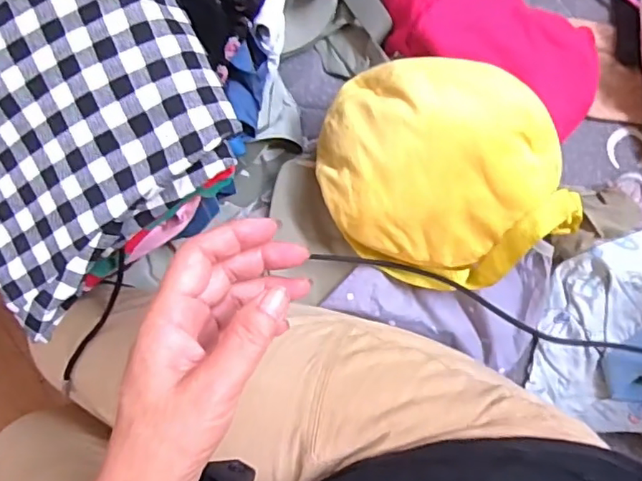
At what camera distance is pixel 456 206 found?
41.3cm

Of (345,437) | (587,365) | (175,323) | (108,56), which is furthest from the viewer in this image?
(587,365)

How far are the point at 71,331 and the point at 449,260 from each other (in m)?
0.329

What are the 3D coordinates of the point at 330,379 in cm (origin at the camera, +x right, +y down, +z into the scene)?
(0.7, 10.3, 41.2)

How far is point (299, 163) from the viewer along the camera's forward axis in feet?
1.665

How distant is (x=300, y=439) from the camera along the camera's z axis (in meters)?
0.396

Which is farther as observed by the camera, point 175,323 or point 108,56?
point 108,56

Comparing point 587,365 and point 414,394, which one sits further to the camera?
point 587,365

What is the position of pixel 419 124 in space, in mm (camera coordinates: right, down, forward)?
(72, -85, 405)

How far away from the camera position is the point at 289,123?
51.3 cm

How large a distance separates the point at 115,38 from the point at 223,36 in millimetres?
129

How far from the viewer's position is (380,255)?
48.1 cm

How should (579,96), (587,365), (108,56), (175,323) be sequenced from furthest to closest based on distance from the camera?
1. (587,365)
2. (579,96)
3. (108,56)
4. (175,323)

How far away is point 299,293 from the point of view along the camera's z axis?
1.082 ft

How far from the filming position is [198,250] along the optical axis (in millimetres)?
297

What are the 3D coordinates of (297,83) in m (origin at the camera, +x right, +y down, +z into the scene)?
(-0.022, -0.151, 0.534)

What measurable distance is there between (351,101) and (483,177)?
0.119m

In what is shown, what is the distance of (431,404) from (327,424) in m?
0.075

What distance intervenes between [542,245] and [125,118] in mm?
357

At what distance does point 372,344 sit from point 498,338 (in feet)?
0.438

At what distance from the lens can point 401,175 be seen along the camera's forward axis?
0.414m

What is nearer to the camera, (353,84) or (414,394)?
(414,394)

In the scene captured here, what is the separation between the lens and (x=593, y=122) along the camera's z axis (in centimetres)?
50.3
